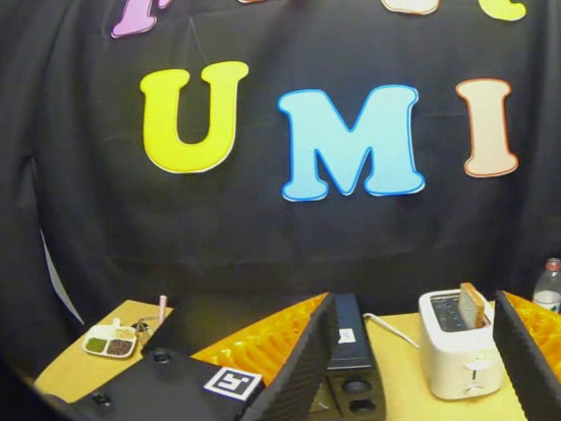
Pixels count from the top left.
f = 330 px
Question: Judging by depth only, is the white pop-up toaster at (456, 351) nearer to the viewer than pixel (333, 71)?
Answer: Yes.

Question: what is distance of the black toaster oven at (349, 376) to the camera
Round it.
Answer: Its depth is about 38 cm.

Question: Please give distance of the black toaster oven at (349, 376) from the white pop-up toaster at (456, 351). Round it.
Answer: Best guess: 17 cm.

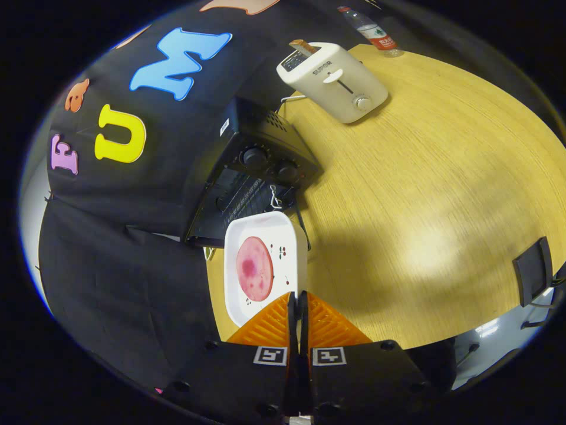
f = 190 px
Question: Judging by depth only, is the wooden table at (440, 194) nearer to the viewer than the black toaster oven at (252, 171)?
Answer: Yes.

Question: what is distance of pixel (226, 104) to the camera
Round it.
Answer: Its depth is about 56 cm.

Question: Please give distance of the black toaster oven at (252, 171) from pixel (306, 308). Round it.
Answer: Best guess: 25 cm.

